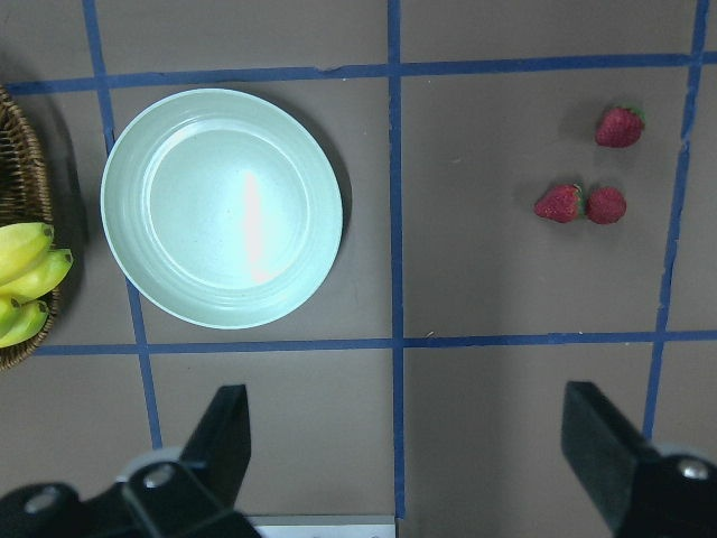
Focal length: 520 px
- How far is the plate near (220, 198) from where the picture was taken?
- 44.7 centimeters
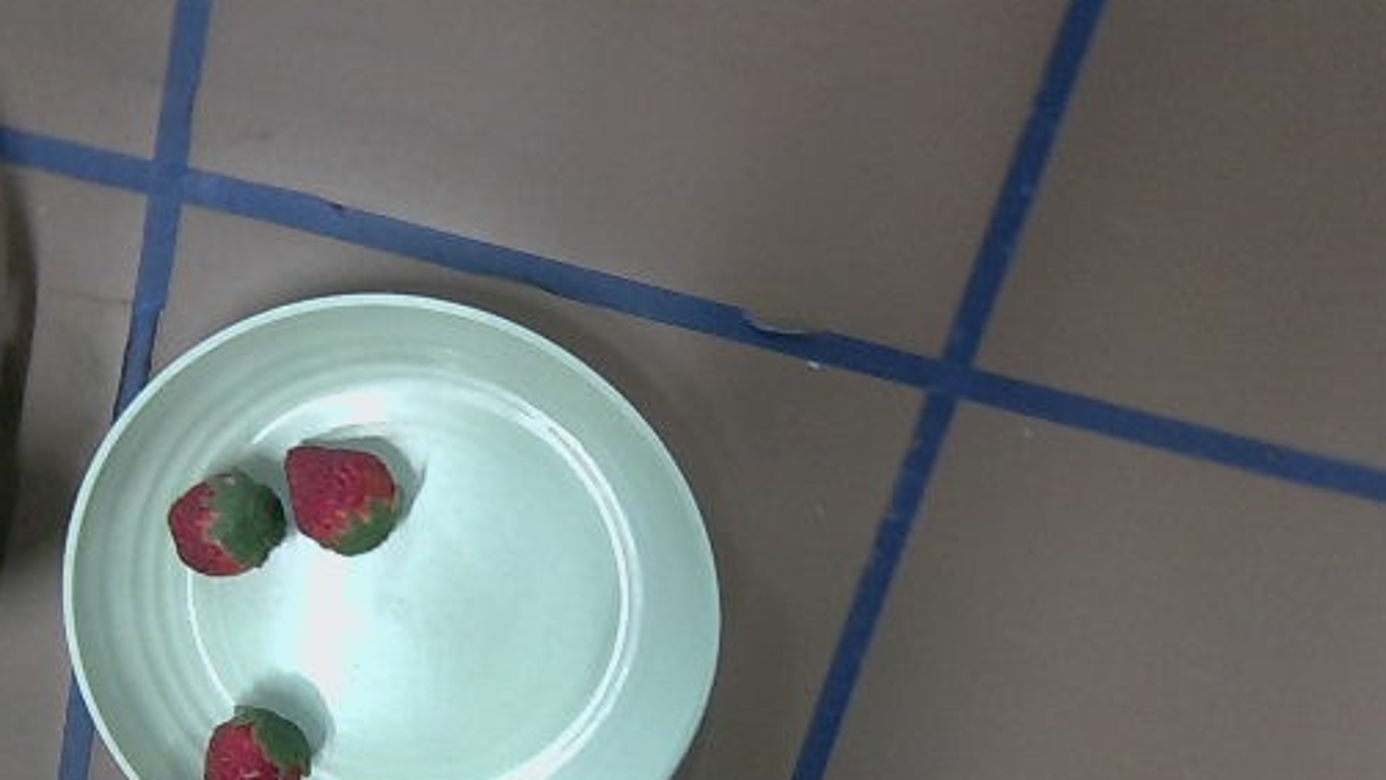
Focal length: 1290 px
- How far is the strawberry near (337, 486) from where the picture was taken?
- 37.6 centimeters
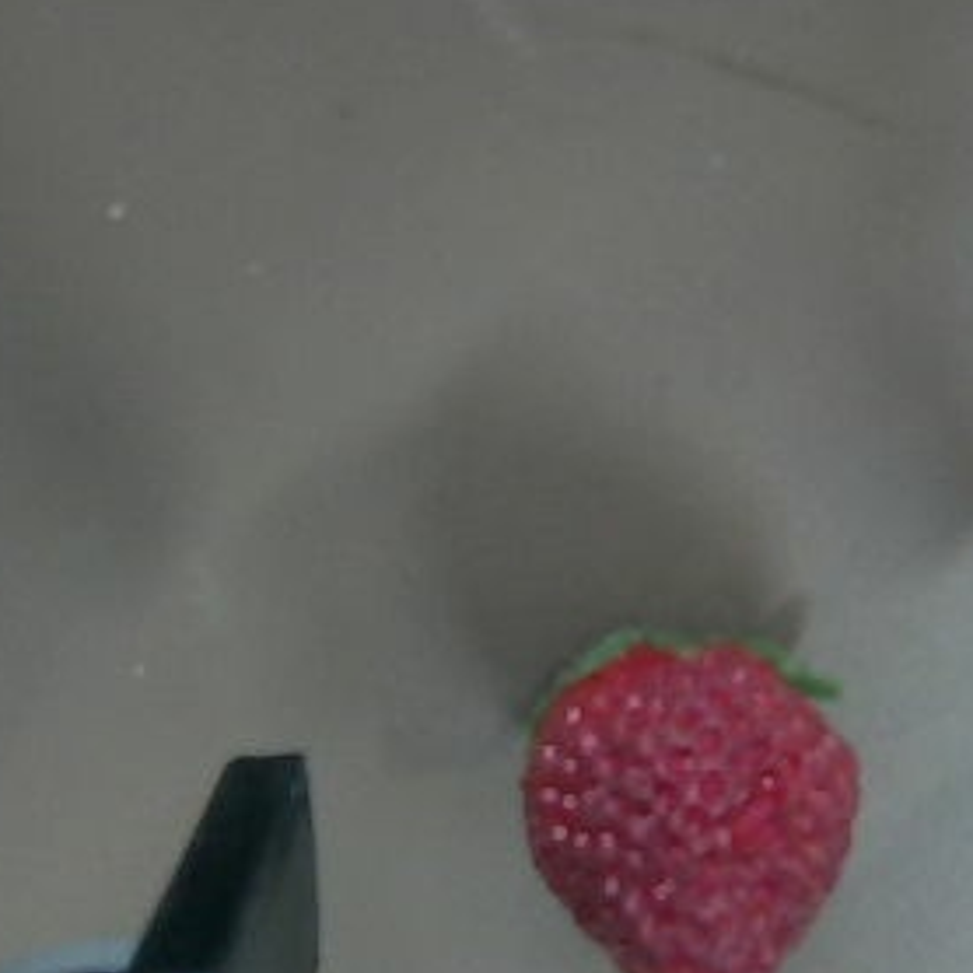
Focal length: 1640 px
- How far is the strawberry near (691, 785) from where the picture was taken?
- 14.2 centimeters
